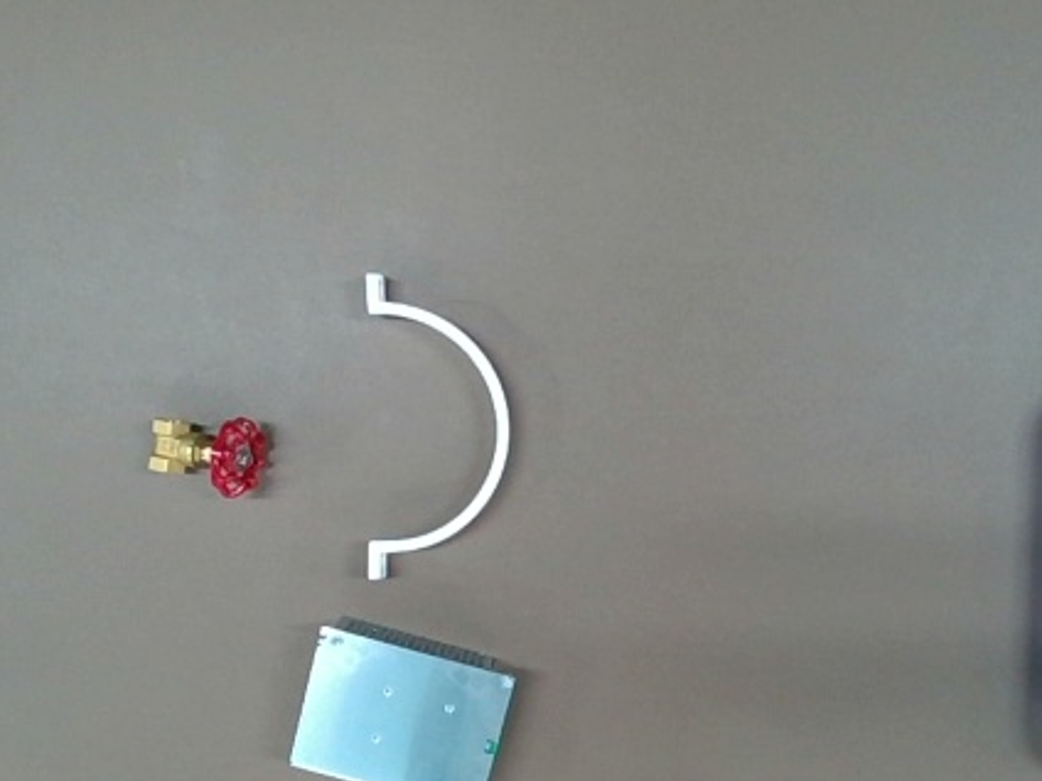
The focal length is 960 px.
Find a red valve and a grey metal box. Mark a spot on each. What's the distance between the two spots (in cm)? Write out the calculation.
Red valve: at (217, 453), depth ≈ 60.0 cm
Grey metal box: at (404, 715), depth ≈ 62.3 cm
Gap across the image ≈ 20.6 cm
Depth gap = 62.3 − 60.0 = 2.3 cm
Total distance = √(gap across the image² + depth gap²) = √(20.6² + 2.3²) = 20.7 cm
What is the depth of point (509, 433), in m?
0.633
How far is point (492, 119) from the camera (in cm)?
60.9
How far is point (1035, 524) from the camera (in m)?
0.631
